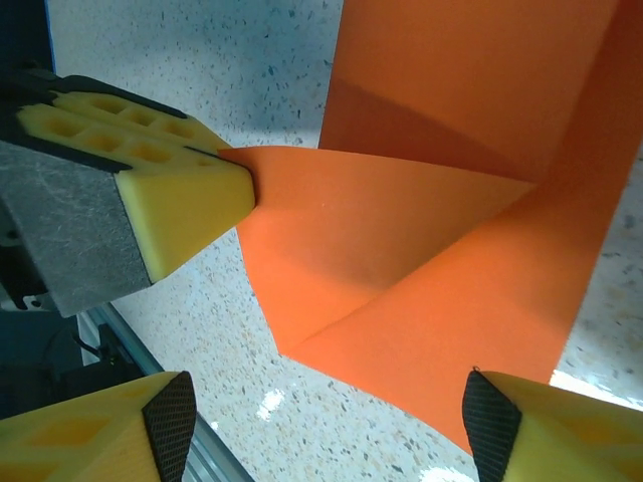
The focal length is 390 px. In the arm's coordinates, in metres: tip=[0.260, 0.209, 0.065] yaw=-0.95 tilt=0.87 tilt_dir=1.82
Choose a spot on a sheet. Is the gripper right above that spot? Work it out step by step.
Sheet: pixel (452, 282)
Going straight down, the gripper lands at: (456, 326)
Gap right in the image ≈ -0.002 m
Gap up in the image ≈ 0.015 m
Image right, in the arm's axes = (cos(yaw), sin(yaw)) = (cos(-0.95), sin(-0.95)) = (0.582, -0.813)
Image up, in the arm's axes = (-sin(yaw), cos(yaw)) = (0.813, 0.582)
Move = gap right × image right + gap up × image up = -0.002 × (0.582, -0.813) + 0.015 × (0.813, 0.582) = (0.011, 0.010) m
Target = tip + move = (0.260, 0.209) + (0.011, 0.010) = (0.271, 0.219) m
Length of the move = √(0.011² + 0.010²) = 0.015 m
Lined up (within 0.02 m)? 0.015 < 0.02, so yes
